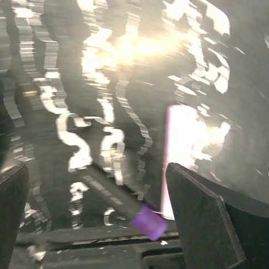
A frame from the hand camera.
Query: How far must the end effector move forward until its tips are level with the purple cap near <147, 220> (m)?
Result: 0.013 meters
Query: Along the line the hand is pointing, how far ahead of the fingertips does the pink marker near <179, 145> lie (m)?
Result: 0.070 meters
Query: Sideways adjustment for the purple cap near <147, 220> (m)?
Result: 0.056 meters right
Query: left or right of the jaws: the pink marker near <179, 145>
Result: Right
